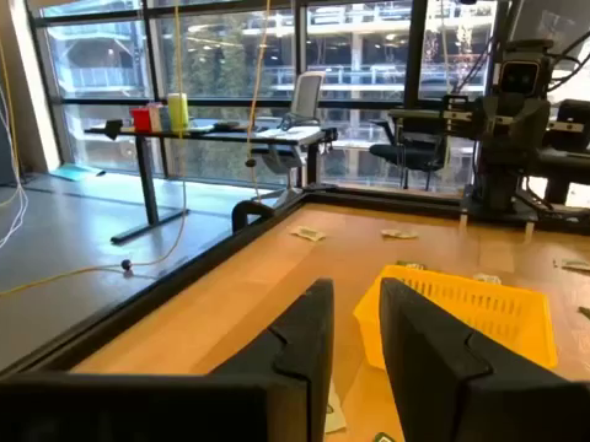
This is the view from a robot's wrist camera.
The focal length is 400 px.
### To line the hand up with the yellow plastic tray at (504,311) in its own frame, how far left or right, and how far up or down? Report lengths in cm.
right by 17.7 centimetres; down by 15.4 centimetres

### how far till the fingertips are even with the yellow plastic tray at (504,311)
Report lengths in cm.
23.5 centimetres

